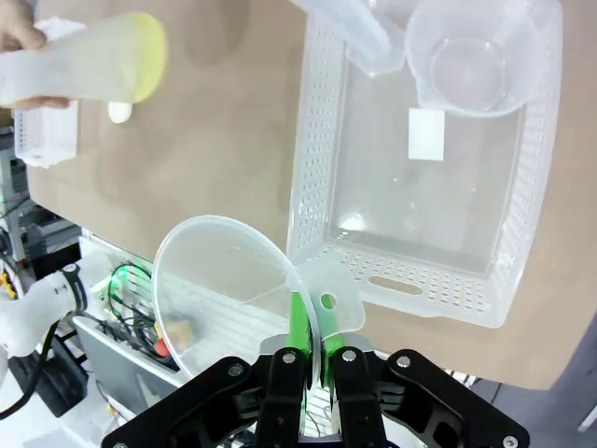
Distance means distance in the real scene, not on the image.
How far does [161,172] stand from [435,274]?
395 mm

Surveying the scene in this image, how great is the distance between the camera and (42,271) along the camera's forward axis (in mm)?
1836

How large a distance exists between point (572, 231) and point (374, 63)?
270 mm

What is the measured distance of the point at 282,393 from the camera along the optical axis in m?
0.09

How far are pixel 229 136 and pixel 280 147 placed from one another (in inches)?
2.89

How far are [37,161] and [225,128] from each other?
444mm

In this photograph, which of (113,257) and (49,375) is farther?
(49,375)

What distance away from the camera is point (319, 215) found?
1.183 ft

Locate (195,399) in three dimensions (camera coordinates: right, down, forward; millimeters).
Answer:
(-30, 49, 85)

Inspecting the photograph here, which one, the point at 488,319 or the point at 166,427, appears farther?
the point at 488,319

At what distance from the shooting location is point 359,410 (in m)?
0.08

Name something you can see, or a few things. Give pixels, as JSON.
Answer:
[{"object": "clear funnel", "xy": [219, 290]}]

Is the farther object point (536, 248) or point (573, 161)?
point (536, 248)

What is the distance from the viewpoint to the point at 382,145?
0.33 m

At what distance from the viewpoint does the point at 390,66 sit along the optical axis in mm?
308

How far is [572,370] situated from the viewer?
3.493 feet

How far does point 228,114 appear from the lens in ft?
1.30

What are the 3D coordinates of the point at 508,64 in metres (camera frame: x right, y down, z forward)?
(0.203, -0.158, 0.258)
